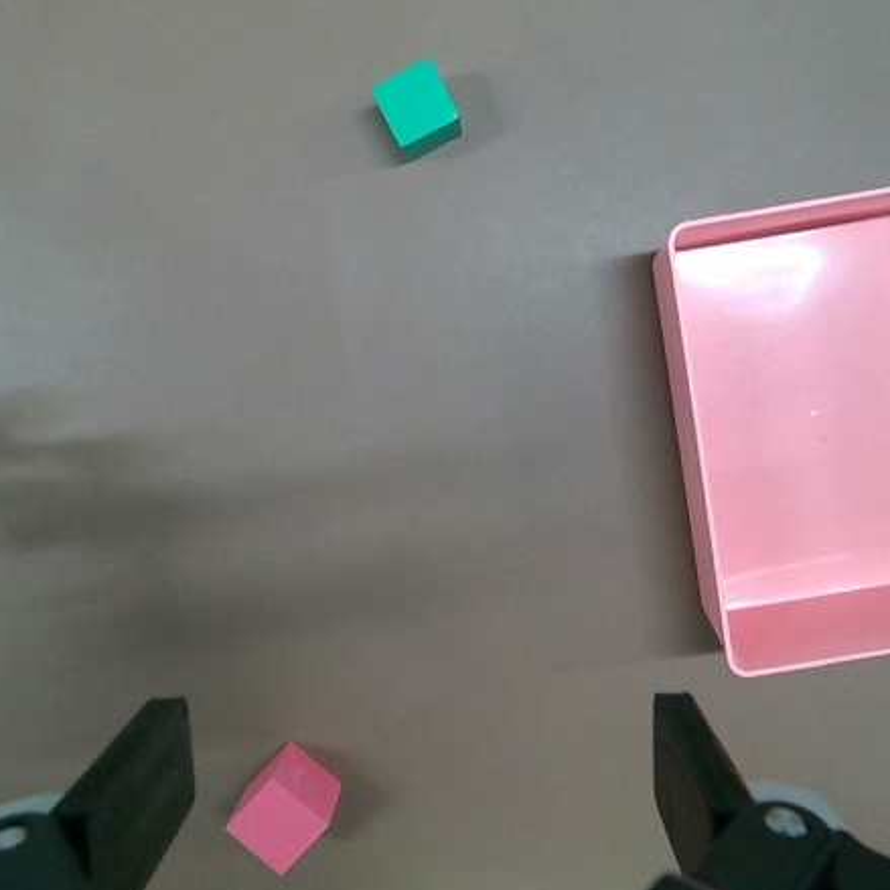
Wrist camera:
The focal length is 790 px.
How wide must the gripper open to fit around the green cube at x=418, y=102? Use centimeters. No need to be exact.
That'd be about 5 cm.
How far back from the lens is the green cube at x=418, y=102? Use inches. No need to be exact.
The green cube at x=418, y=102 sits about 22 in away.
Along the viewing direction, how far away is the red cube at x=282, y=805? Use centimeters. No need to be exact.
The red cube at x=282, y=805 sits about 62 cm away.
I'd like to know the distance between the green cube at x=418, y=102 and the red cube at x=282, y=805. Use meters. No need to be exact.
The distance is about 0.55 m.
